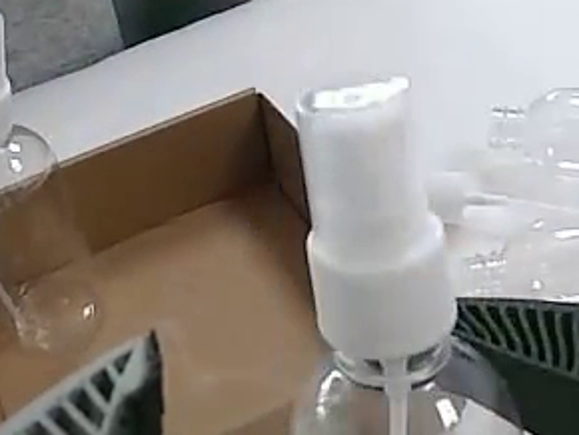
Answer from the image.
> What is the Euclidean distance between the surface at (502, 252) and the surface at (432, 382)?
Around 21.2 centimetres.
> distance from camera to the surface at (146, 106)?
Around 44.1 centimetres.
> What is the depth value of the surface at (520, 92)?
Around 42.4 centimetres.
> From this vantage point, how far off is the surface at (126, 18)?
Around 53.4 centimetres.
